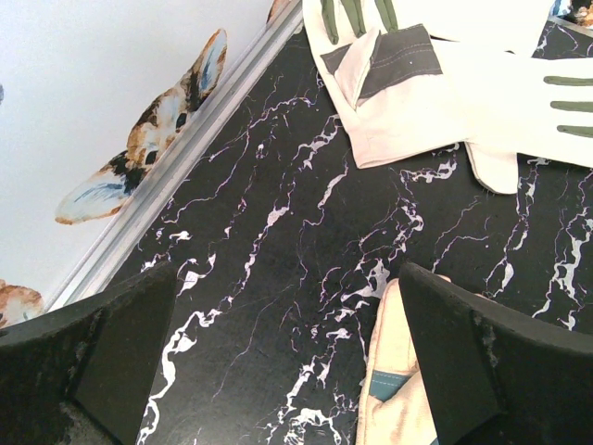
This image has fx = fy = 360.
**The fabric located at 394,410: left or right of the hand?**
From what I can see, right.

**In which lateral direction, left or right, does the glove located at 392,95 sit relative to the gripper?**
I'm going with right.

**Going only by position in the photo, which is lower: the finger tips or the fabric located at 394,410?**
The fabric located at 394,410 is lower in the photo.

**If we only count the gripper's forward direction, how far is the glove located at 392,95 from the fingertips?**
It's 0.297 m.

